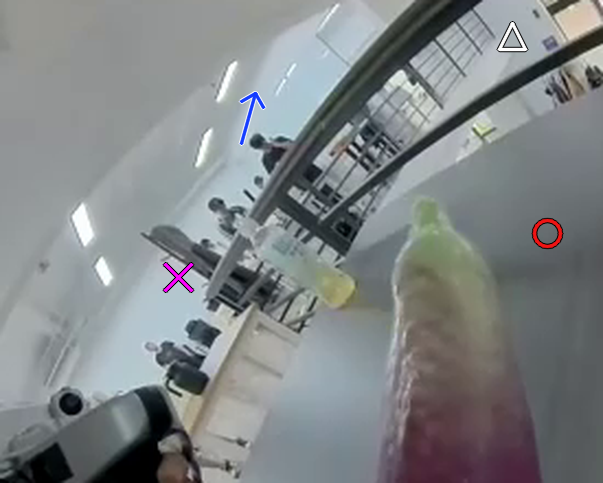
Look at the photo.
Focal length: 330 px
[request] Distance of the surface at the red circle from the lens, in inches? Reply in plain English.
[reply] Approximately 10.0 inches.
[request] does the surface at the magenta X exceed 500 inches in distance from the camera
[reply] No.
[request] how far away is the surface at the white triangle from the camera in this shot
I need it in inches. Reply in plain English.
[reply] About 199.8 inches.
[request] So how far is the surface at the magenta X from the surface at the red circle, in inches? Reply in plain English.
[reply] Close to 276.4 inches.
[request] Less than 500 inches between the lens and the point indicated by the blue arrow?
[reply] Yes.
